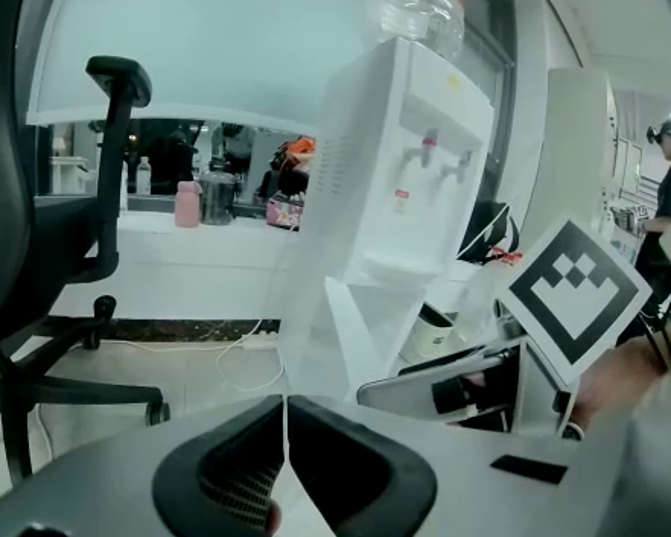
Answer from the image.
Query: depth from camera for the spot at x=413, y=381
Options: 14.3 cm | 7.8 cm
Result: 14.3 cm
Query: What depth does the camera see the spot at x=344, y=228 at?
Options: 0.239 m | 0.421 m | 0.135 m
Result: 0.421 m
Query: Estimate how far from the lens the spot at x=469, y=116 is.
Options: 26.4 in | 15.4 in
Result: 15.4 in
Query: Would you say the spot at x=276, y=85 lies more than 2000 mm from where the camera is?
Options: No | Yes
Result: No
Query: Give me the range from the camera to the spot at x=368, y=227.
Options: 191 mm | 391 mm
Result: 391 mm
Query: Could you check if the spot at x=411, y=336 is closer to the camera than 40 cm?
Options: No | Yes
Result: No
